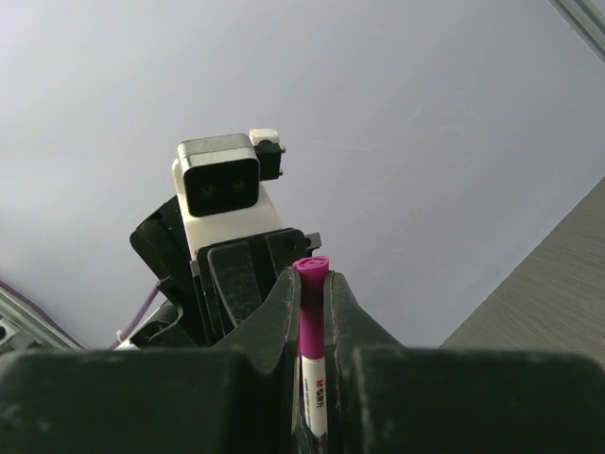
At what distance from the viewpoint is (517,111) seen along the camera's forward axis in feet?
2.268

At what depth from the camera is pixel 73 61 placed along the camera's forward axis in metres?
0.684

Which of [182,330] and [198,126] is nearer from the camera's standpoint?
[182,330]

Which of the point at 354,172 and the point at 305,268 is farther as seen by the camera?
the point at 354,172

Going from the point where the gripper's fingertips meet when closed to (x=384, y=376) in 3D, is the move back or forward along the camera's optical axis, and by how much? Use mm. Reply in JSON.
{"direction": "back", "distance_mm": 115}

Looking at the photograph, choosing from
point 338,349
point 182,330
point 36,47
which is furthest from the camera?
point 36,47

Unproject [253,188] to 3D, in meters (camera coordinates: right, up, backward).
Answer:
(-0.029, 0.023, -0.247)

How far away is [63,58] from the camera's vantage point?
68.3cm

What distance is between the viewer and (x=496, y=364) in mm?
33

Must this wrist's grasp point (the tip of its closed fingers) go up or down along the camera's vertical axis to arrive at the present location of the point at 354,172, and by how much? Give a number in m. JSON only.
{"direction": "up", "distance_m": 0.114}

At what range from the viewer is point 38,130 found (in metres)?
0.700

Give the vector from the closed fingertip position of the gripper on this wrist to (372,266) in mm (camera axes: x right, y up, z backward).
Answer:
(124, -51, -583)

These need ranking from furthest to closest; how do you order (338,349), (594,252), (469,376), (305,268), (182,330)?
(594,252), (182,330), (305,268), (338,349), (469,376)

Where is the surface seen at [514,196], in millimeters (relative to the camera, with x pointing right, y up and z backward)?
(380, 55, -711)

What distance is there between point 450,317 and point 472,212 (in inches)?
7.77

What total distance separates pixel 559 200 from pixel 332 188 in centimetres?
40.9

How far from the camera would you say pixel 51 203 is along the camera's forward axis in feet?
2.355

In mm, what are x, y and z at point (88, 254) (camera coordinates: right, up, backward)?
(-374, -49, -730)

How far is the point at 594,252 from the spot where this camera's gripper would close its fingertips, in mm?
562

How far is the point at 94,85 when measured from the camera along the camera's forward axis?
0.689 m

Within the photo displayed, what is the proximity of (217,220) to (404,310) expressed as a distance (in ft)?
1.863

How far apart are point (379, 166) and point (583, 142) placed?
0.367 metres

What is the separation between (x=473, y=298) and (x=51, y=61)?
0.830 meters

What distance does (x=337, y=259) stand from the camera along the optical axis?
73.1cm

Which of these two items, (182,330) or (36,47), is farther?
(36,47)

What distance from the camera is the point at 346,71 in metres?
0.684

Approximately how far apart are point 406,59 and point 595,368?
0.727 m
